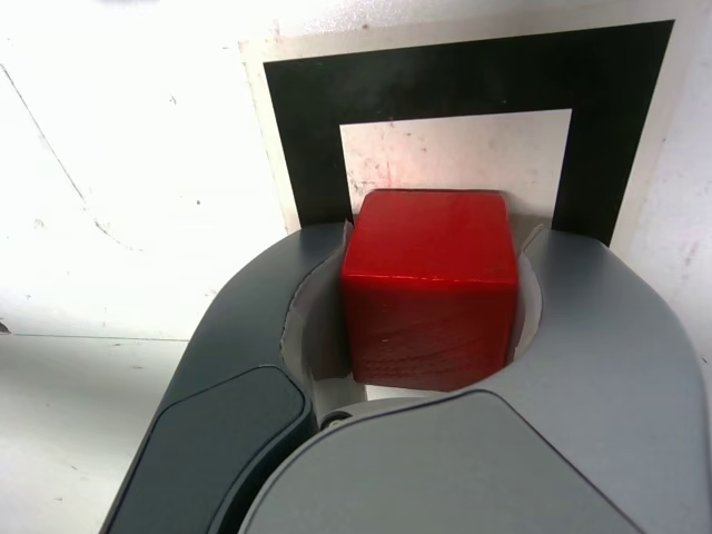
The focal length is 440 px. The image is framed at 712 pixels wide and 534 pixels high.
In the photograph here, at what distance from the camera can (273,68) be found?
0.379 feet

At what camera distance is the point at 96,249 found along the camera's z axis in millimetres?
167

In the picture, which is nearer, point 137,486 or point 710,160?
point 137,486

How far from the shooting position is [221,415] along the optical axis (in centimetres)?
6.8

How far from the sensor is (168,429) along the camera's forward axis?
2.64 inches

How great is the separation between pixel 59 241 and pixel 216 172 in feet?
0.260

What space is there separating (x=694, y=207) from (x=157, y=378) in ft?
0.753

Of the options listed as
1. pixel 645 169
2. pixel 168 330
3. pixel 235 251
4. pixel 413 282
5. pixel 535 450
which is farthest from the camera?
pixel 168 330

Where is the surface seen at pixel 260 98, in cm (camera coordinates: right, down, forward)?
(-2.6, -4.7, 12.1)

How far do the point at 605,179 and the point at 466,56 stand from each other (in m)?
0.053

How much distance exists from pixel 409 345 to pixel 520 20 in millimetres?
82

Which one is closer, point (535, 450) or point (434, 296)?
point (535, 450)

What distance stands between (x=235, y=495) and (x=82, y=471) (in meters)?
0.325

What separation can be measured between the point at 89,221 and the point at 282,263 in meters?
0.100

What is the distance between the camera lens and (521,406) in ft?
0.200

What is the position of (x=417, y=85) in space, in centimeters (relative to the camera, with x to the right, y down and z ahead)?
(1.7, -4.8, 11.3)

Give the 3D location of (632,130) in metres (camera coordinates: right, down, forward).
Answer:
(0.073, -0.036, 0.112)

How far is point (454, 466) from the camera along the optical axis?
0.179 feet

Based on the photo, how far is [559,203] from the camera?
0.128 metres

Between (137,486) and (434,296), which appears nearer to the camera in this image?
(137,486)

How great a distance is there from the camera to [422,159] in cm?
12.5

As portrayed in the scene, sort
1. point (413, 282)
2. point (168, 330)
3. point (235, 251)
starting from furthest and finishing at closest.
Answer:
1. point (168, 330)
2. point (235, 251)
3. point (413, 282)

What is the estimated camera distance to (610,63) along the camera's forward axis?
104 mm
